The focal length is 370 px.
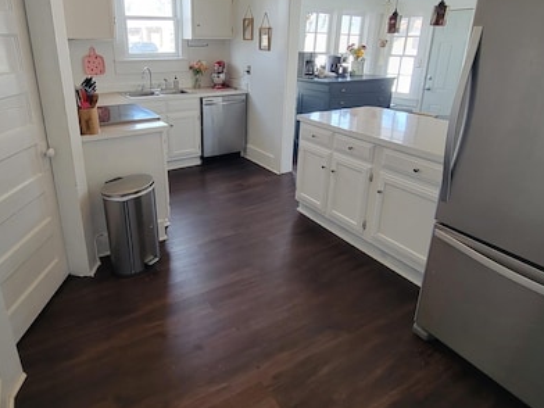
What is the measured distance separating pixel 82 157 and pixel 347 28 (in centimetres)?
582

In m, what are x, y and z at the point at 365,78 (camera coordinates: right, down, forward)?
(1.36, -1.91, 5.53)

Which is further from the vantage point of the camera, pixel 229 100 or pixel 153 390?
pixel 229 100

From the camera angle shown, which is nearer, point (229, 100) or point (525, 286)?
point (525, 286)

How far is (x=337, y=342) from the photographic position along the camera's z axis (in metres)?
2.11

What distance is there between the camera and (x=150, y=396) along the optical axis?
1704 millimetres

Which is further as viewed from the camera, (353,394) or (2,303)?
(353,394)

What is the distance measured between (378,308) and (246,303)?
80cm

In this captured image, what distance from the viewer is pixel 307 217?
3.41 m

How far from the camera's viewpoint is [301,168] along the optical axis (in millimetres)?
3253

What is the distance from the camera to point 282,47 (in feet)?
12.8

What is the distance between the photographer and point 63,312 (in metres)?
2.11

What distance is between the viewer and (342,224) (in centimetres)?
299

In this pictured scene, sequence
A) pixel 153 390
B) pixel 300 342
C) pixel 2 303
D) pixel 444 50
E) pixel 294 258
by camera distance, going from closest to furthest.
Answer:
pixel 2 303 → pixel 153 390 → pixel 300 342 → pixel 294 258 → pixel 444 50

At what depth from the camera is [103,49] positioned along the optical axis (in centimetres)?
399

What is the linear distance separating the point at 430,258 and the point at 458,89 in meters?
0.86

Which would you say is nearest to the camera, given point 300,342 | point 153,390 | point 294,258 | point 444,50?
point 153,390

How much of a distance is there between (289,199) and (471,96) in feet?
7.38

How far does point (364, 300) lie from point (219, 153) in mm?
2892

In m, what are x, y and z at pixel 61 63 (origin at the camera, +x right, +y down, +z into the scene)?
(-1.18, -0.79, 1.85)

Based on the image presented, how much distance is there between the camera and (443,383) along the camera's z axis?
194 centimetres

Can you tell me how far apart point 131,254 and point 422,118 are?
2489 mm

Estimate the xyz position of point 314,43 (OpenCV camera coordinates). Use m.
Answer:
(0.70, -2.83, 6.28)
